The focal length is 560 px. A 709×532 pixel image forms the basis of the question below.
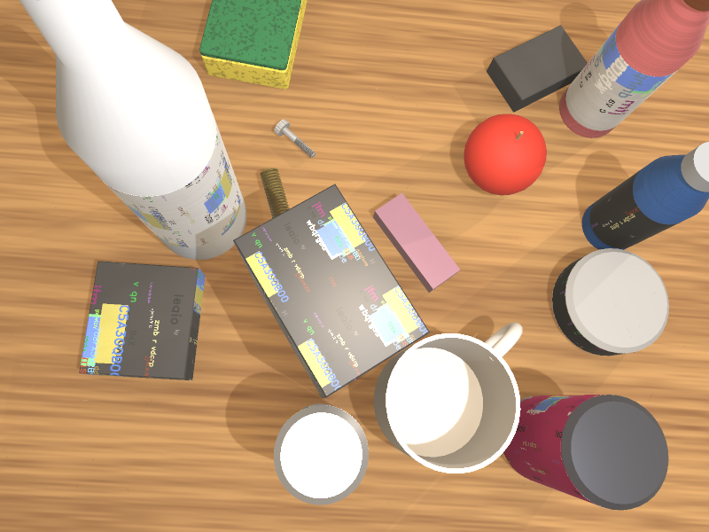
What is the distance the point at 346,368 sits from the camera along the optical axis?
0.936 ft

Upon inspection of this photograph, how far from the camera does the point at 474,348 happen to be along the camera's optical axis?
0.400m

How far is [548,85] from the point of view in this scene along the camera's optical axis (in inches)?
19.68

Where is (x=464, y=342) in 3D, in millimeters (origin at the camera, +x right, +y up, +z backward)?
(78, -54, -398)

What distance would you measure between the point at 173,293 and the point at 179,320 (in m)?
0.021

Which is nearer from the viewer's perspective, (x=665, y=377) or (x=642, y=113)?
(x=665, y=377)

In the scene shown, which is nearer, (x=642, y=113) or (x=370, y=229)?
(x=370, y=229)

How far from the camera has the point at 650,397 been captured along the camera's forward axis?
18.31 inches

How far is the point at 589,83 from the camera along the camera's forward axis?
0.465 metres

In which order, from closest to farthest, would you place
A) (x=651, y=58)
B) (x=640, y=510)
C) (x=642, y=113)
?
(x=651, y=58)
(x=640, y=510)
(x=642, y=113)

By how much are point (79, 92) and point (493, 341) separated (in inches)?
12.90

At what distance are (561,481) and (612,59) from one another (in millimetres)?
310

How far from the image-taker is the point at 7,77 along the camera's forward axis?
19.37 inches

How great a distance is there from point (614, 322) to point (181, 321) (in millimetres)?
335

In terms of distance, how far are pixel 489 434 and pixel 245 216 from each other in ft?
0.848

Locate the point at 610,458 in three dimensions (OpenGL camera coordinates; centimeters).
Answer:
(15.1, -11.4, -33.2)

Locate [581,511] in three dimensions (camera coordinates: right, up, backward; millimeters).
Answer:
(178, -192, -441)

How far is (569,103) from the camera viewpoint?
0.501 m

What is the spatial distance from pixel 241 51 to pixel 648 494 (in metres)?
0.435

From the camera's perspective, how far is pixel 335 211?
304 mm

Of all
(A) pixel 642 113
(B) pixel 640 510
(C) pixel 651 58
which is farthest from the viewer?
(A) pixel 642 113

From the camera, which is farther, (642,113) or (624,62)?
(642,113)

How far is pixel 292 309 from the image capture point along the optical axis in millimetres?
290
